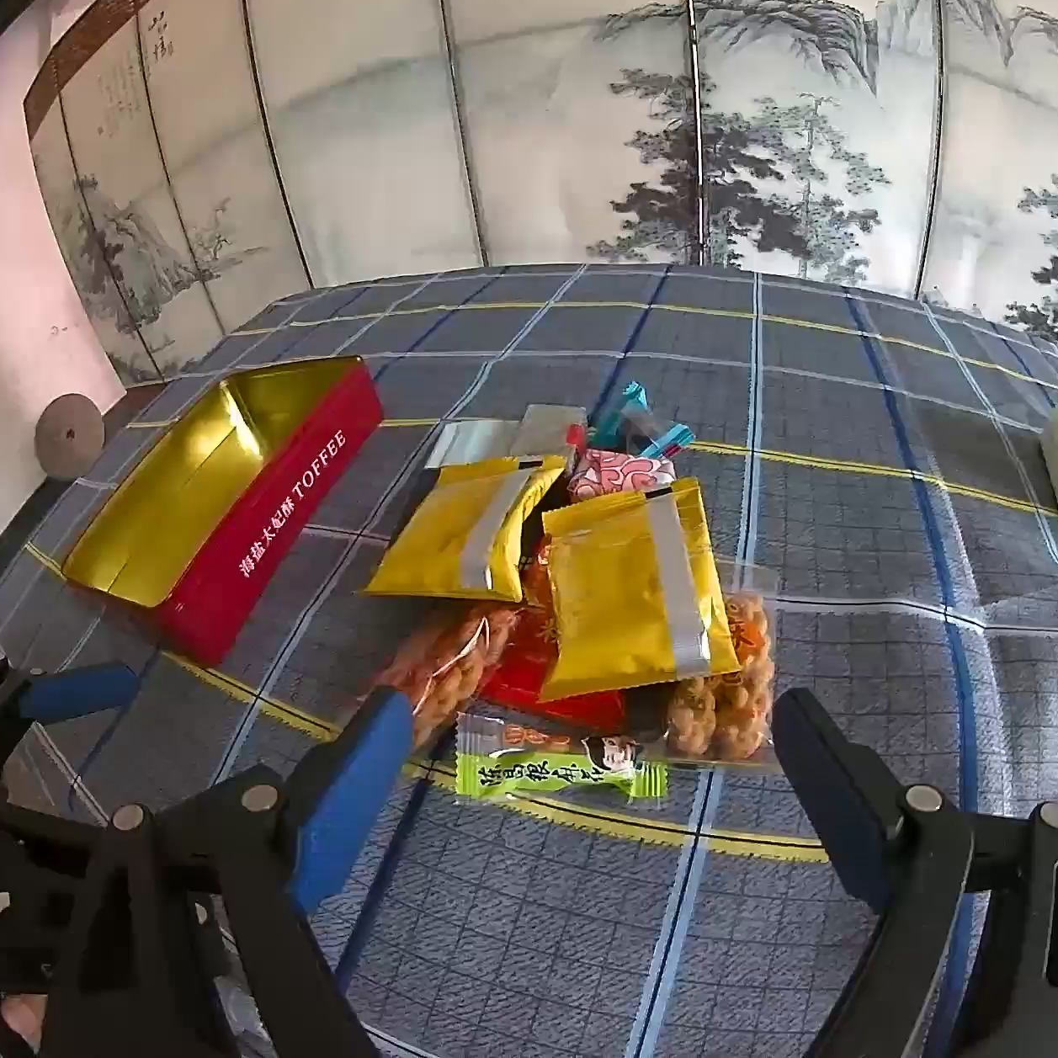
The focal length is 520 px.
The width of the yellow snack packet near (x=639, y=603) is 6.4 cm.
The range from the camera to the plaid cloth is 18.1 cm.
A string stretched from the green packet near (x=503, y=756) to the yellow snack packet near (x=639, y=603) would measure 7.3 cm.
